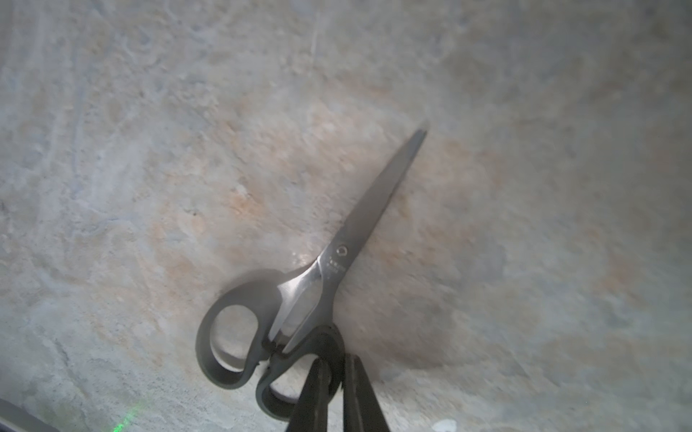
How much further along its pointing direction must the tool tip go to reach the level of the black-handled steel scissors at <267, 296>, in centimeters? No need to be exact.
1 cm
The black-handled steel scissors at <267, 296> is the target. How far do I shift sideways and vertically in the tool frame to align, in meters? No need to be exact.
Left: 0.03 m / up: 0.02 m
